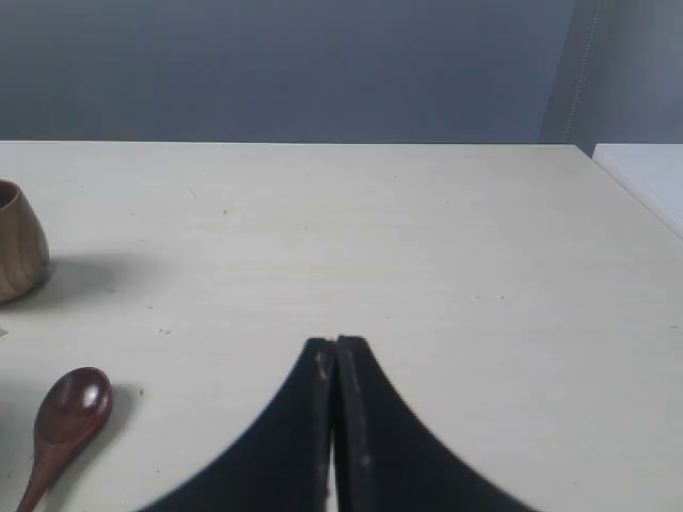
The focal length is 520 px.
- How far is the spot at pixel (73, 163) located from the spot at pixel (128, 491) (meters)? Digits only.
= 0.439
- How far from the camera would you say the spot at pixel (124, 92) is (meters)? Digits only.
= 0.795
- what depth is the spot at pixel (73, 163) at
I need it in meters. Digits only.
= 0.610
- From the camera, how far is the spot at pixel (128, 491) (meters)? Digits only.
= 0.283
